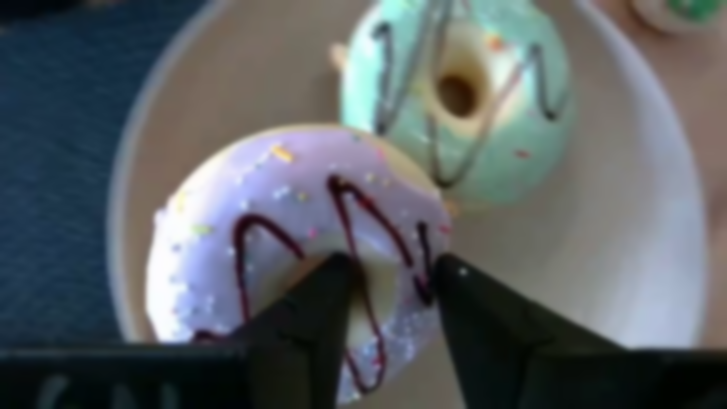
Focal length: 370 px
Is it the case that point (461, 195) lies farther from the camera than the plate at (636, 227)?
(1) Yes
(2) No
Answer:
2
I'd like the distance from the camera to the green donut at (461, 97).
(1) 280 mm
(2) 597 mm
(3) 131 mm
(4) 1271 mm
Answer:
3
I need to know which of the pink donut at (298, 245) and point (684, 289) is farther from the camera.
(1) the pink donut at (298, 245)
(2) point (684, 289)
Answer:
2
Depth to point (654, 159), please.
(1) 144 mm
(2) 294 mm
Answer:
1
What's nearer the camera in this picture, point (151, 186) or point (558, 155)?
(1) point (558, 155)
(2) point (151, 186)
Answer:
2
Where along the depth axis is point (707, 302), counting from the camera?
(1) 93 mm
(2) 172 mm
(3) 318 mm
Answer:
2
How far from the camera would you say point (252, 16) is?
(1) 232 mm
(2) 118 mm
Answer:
2
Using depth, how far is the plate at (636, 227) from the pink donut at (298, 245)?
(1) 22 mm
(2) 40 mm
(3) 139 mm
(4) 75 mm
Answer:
3
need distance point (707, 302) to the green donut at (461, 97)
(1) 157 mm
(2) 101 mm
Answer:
1
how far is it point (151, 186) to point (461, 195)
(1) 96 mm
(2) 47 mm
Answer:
1
